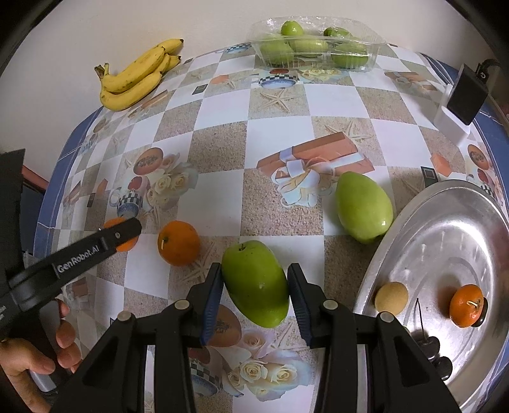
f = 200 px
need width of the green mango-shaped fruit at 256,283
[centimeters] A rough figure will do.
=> 4 centimeters
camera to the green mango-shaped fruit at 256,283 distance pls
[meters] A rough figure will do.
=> 0.10 meters
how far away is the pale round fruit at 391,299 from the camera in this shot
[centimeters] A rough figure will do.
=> 10 centimeters
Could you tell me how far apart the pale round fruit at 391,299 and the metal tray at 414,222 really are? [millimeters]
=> 55 millimeters
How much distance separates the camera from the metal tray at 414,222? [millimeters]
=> 103 millimeters
